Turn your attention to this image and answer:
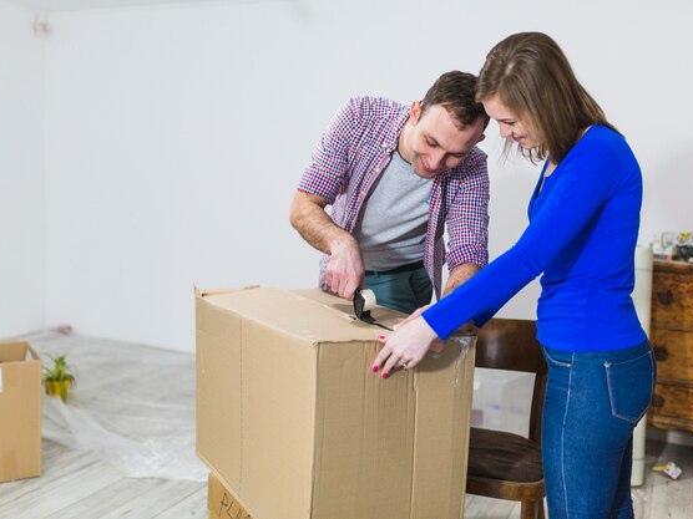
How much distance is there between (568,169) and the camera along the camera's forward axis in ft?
3.88

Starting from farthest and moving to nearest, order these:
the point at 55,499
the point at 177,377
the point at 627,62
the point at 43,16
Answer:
the point at 43,16
the point at 177,377
the point at 627,62
the point at 55,499

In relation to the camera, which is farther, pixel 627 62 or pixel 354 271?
pixel 627 62

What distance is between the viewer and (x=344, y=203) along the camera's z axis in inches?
75.6

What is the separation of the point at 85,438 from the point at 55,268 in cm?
221

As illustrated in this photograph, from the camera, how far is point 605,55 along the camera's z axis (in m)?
3.11

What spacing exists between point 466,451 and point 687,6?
2386 mm

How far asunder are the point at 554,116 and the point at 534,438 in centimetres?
93

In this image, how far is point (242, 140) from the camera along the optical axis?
407 cm

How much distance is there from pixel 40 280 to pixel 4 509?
274 cm

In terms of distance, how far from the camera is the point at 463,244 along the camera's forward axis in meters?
1.75

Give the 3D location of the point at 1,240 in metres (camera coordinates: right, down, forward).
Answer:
(-2.07, -0.11, 4.53)

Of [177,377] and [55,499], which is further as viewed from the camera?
[177,377]

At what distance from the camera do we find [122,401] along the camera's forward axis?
3.42 meters

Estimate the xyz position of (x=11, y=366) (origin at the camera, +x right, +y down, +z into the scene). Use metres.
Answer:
(-1.09, 0.35, 2.46)

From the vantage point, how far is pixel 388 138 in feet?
5.90

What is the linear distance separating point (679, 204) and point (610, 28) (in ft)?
2.50

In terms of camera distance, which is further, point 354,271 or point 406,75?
point 406,75

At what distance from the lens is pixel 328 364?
112 cm

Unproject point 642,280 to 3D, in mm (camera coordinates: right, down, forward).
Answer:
(992, 71, 2574)

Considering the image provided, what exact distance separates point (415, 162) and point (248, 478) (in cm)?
79

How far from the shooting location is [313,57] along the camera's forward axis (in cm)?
381

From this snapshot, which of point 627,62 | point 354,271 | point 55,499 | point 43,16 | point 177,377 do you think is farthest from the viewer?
point 43,16
